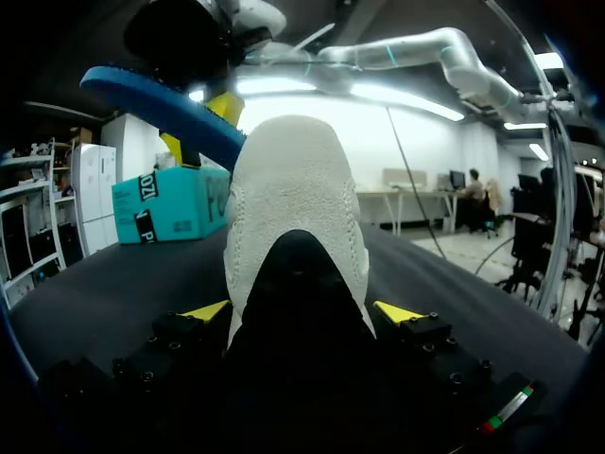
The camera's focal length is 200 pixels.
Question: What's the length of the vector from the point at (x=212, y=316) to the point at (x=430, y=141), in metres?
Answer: 4.420

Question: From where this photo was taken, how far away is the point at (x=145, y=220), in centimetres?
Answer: 35.2

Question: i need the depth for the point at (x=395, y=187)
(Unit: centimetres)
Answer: 295.0

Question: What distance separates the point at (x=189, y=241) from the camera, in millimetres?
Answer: 369

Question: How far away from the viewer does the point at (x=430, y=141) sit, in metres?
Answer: 3.125

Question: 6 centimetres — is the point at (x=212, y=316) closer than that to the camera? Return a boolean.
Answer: false

